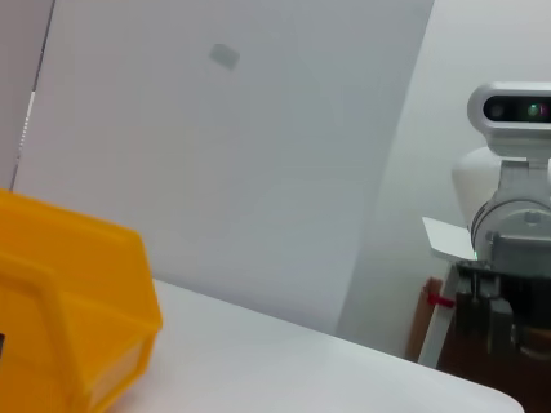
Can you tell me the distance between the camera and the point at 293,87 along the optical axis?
822mm

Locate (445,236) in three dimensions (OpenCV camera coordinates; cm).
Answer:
(46.1, 8.2, 213.3)

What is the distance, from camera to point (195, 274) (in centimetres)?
87.5

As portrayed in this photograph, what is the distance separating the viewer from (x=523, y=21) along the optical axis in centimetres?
253.6

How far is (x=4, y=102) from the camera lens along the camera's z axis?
2.627 ft

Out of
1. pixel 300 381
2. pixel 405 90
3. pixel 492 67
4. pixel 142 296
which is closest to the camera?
pixel 142 296

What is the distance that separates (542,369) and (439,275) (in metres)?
0.489

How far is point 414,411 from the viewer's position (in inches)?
27.45

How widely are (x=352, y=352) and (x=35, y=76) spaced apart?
445mm

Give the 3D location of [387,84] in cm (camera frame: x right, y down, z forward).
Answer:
(11.6, -12.6, 81.1)

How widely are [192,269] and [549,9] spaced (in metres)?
2.035

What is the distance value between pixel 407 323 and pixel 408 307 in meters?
0.056

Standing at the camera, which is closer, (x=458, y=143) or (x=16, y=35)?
(x=16, y=35)

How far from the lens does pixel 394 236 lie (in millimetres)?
2706

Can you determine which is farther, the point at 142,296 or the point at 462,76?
the point at 462,76

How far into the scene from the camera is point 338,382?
0.711m

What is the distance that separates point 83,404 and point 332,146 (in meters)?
0.454

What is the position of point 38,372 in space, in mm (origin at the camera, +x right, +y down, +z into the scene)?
(-133, 93, 446)

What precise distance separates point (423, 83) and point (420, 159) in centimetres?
25.4

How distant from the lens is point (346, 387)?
70.6 cm

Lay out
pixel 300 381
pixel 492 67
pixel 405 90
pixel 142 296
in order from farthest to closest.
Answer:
1. pixel 492 67
2. pixel 405 90
3. pixel 300 381
4. pixel 142 296

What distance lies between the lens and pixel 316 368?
2.403 ft
